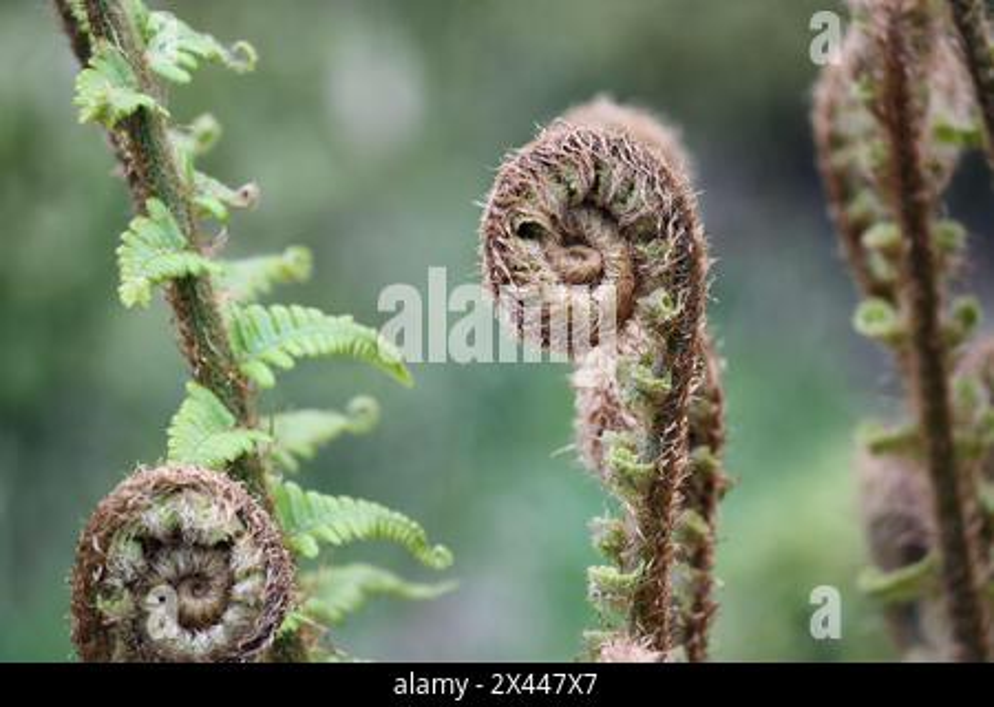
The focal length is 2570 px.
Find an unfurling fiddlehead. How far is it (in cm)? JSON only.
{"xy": [628, 352], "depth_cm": 40.2}
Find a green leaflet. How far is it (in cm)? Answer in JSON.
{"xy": [347, 524], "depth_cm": 43.5}
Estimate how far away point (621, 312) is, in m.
0.393
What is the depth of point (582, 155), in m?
0.388
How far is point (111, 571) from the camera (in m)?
0.370
